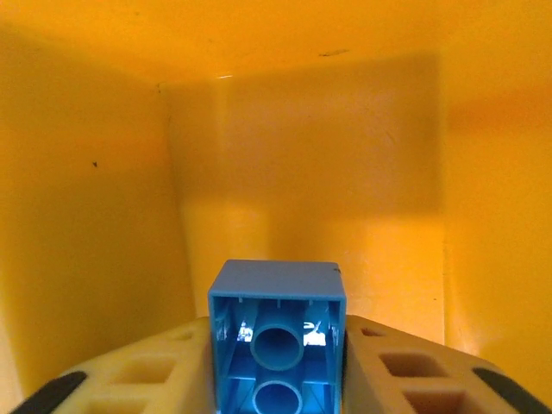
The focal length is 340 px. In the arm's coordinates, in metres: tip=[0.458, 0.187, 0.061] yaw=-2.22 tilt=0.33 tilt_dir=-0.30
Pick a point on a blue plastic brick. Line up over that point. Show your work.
Blue plastic brick: pixel (279, 310)
Spot straight below the gripper: (277, 335)
Offset right in the picture ≈ 0.001 m
Offset up in the picture ≈ 0.013 m
Picture right, in the arm's axes = (cos(yaw), sin(yaw)) = (cos(-2.22), sin(-2.22)) = (-0.605, -0.797)
Picture up, in the arm's axes = (-sin(yaw), cos(yaw)) = (0.797, -0.605)
Move = offset right × picture right + offset up × picture up = 0.001 × (-0.605, -0.797) + 0.013 × (0.797, -0.605) = (0.010, -0.009) m
New position = tip + move = (0.458, 0.187) + (0.010, -0.009) = (0.468, 0.178) m
Length of the move = √(0.010² + (-0.009)²) = 0.013 m
Lined up already (within 0.02 m)? 0.013 < 0.02, so yes
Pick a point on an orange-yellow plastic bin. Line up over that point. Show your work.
Orange-yellow plastic bin: pixel (181, 137)
Spot straight below the gripper: (277, 335)
Offset right in the picture ≈ -0.039 m
Offset up in the picture ≈ 0.057 m
Picture right, in the arm's axes = (cos(yaw), sin(yaw)) = (cos(-2.22), sin(-2.22)) = (-0.605, -0.797)
Picture up, in the arm's axes = (-sin(yaw), cos(yaw)) = (0.797, -0.605)
Move = offset right × picture right + offset up × picture up = -0.039 × (-0.605, -0.797) + 0.057 × (0.797, -0.605) = (0.069, -0.003) m
New position = tip + move = (0.458, 0.187) + (0.069, -0.003) = (0.527, 0.184) m
Length of the move = √(0.069² + (-0.003)²) = 0.069 m
Lined up already (within 0.02 m)? 0.069 ≥ 0.02, so no
